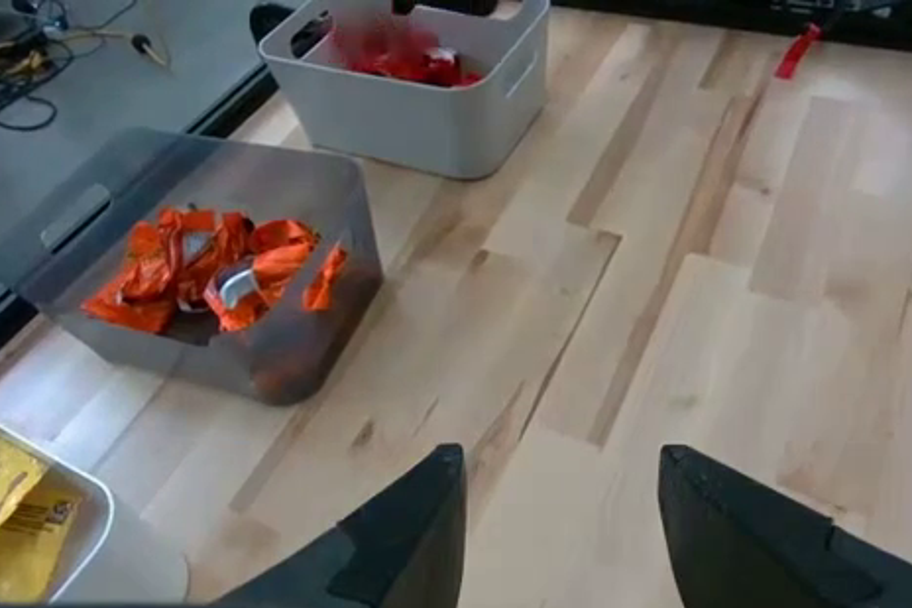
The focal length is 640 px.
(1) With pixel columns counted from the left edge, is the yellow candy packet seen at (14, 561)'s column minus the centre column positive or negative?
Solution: negative
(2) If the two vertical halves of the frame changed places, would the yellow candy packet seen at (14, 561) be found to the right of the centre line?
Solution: yes
